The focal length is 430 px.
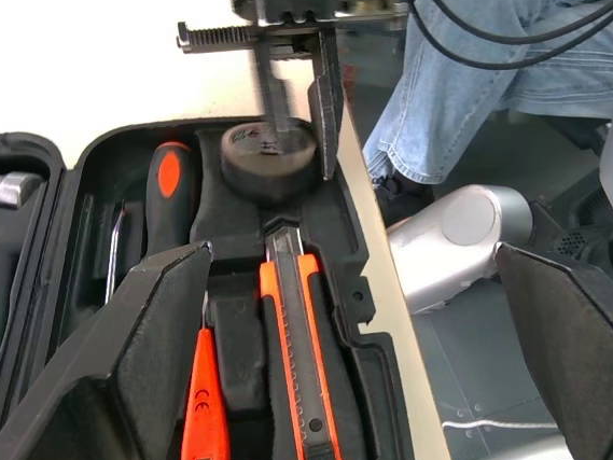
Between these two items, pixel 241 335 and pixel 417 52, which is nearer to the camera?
pixel 241 335

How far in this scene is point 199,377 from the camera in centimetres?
17.7

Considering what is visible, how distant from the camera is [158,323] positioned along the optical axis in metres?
0.072

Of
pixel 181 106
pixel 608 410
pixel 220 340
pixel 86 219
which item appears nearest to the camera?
pixel 608 410

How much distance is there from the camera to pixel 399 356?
0.205 meters

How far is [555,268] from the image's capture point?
78 mm

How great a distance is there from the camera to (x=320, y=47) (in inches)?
8.07

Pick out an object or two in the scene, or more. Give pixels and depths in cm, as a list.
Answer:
- tape roll (240,153): 22.3 cm

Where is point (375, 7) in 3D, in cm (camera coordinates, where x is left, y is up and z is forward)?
(-3.4, 10.9, 20.8)

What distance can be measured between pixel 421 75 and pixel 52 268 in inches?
28.45

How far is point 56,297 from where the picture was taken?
0.188 meters

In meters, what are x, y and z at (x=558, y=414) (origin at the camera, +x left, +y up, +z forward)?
(-0.047, -0.034, 0.076)

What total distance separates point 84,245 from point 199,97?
140 millimetres

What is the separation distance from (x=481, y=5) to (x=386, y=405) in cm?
68.9

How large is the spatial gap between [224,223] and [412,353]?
0.372ft

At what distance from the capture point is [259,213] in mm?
226

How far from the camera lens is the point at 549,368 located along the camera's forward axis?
79 mm

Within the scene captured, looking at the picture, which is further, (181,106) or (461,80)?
(461,80)
